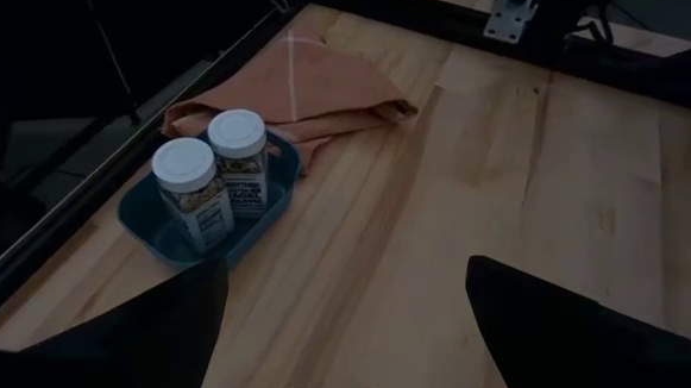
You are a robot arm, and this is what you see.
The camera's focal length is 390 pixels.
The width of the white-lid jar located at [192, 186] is 4.8 centimeters.
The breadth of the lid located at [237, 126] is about 4.4 centimeters.
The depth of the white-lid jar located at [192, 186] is 28.1 centimeters.
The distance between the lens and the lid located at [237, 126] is 30.8 centimeters.
